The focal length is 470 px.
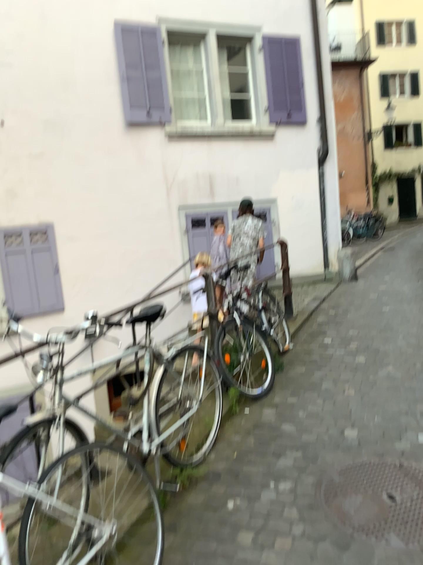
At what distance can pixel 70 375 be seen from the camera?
79.8 inches

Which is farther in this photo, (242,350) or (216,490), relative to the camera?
(242,350)

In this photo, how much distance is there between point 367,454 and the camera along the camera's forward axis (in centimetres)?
269

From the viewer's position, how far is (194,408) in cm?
283

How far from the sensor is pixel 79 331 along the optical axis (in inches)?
76.4

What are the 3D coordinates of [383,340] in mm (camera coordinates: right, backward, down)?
(1677, -4586, 578)

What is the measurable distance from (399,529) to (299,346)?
2.68 metres

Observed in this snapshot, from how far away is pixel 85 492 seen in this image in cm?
201

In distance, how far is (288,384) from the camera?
386 centimetres

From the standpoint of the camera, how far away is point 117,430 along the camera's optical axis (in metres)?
2.15

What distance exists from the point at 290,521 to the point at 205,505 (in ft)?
1.44

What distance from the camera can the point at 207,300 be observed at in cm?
360

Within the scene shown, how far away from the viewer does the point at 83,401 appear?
2125mm

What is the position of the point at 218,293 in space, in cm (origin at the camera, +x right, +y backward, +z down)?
(5, -369, 10)

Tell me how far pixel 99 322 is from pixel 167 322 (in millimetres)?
742

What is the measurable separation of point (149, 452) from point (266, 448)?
80 cm

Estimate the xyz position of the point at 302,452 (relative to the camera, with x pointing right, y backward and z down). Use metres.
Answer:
(0.53, -2.78, 1.02)

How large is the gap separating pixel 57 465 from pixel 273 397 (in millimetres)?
2157

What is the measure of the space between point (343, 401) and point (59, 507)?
2267 millimetres
